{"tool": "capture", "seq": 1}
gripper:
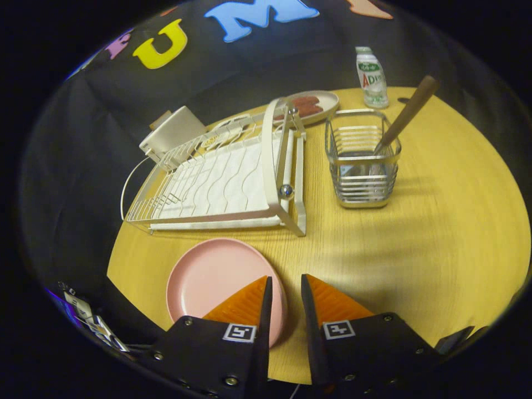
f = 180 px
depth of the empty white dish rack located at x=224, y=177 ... 0.372 m
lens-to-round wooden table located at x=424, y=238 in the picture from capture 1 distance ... 0.139 m
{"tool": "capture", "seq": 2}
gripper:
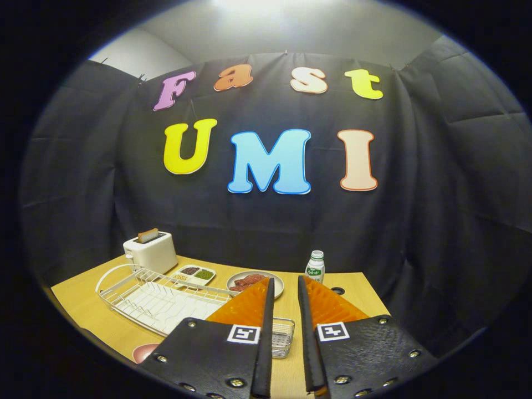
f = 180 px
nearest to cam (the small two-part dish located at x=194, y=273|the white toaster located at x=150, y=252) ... The white toaster
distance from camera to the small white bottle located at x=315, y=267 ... 0.470 m
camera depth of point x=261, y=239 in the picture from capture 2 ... 0.748 m
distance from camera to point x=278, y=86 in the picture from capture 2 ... 0.716 m
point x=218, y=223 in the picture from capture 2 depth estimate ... 0.779 m
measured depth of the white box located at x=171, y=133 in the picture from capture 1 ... 0.482 m
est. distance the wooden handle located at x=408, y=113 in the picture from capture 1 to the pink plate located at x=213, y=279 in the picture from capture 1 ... 0.301 m
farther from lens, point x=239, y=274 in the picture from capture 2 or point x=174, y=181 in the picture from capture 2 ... Point x=174, y=181 in the picture from capture 2
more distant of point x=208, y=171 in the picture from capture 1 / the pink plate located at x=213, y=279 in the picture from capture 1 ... Point x=208, y=171 in the picture from capture 1
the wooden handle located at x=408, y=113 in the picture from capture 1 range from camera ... 0.095 m
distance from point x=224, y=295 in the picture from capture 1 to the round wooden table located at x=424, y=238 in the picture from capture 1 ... 0.254 m
